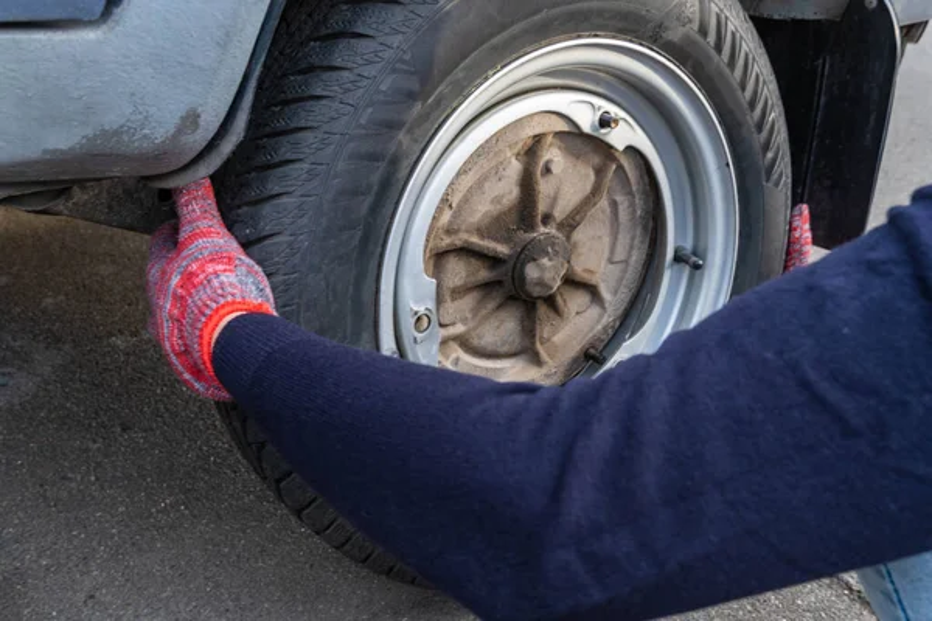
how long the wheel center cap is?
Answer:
That's around 0.07 meters.
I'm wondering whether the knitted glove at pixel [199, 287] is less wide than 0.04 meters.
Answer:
no
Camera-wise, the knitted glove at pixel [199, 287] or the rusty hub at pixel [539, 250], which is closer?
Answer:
The knitted glove is in front.
